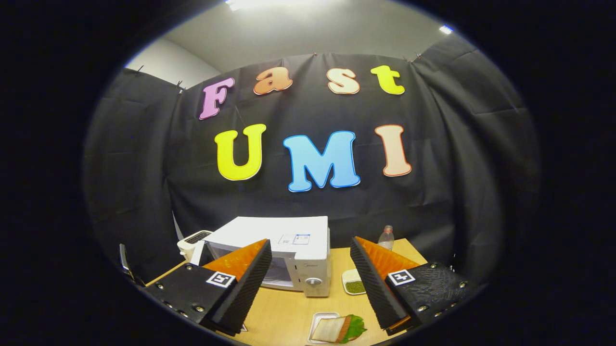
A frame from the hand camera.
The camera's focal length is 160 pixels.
- depth to point [303, 149]: 28.8 inches
- point [344, 248] minus point [333, 291] depth: 11.4 inches
- point [250, 134] depth: 28.8 inches
- measured distance point [204, 242] to point [223, 197]: 15.7 inches
- point [384, 174] camera depth: 27.8 inches
- farther item, point [223, 197] vs point [204, 242]: point [223, 197]
